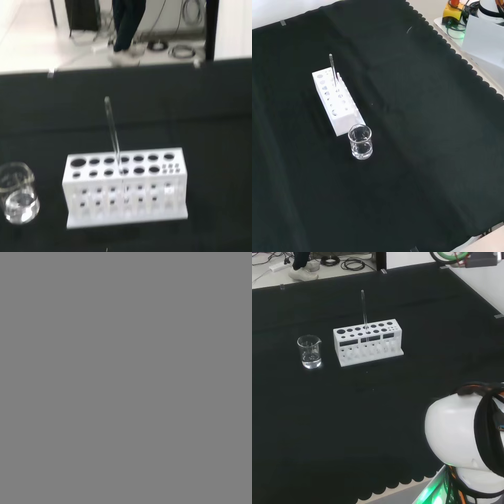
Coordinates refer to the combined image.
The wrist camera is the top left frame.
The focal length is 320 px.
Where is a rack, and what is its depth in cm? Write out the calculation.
Location: (124, 187)
Opposite edges: (64, 192), (186, 181)
Size in pixels = sqrt((186 - 64)^2 + (192 - 181)^2) = 122 px
True size ≈ 22.8 cm
Depth = focal length * true size / size in pixels = 320 * 22.8 / 122 = 59.8 cm
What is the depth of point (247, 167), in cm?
72.6
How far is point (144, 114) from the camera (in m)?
0.893
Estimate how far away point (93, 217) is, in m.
0.615
